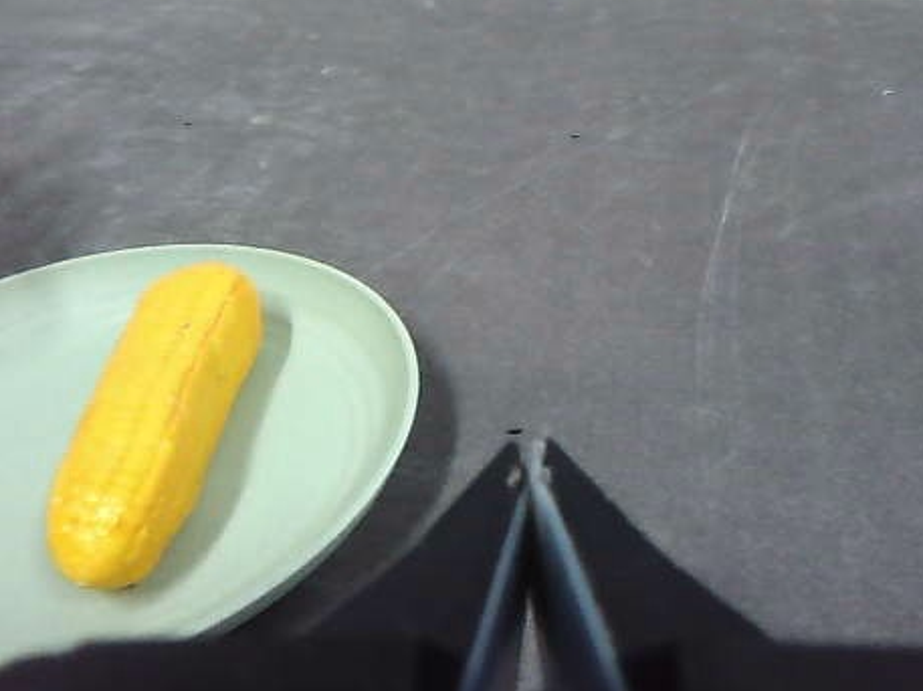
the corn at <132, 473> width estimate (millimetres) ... 37
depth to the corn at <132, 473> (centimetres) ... 24.6
